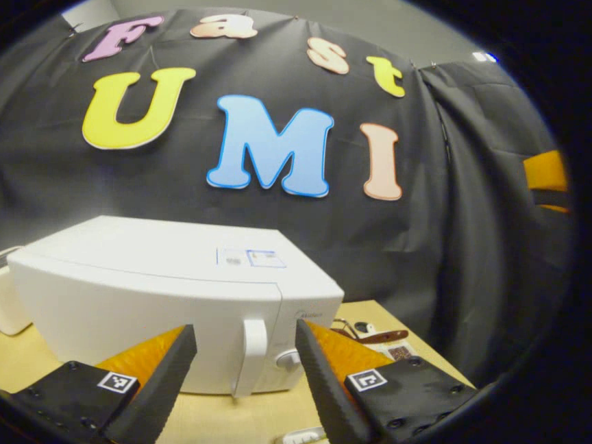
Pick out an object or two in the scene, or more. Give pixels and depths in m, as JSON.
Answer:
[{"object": "closed microwave oven", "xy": [162, 306], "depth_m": 0.165}]

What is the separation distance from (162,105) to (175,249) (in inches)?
19.07

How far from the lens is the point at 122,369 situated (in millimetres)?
56

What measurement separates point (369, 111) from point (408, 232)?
52.3 centimetres

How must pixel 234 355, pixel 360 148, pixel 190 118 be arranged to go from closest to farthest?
pixel 234 355
pixel 190 118
pixel 360 148

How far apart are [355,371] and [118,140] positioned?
0.67m

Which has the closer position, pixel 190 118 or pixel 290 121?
pixel 190 118

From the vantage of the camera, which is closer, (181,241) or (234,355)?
(234,355)

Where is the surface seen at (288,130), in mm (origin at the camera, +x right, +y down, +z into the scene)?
(-10, -304, 595)

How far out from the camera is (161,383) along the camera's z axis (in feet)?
0.19

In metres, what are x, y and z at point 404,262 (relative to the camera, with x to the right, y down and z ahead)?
(0.427, 0.168, 0.760)

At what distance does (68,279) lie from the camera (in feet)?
0.40

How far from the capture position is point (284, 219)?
623mm

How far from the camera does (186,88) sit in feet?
1.52

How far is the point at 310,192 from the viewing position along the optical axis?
2.107ft

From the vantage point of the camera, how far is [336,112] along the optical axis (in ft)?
2.12

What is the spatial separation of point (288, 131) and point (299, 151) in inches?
2.94

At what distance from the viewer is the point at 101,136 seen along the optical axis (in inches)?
14.60
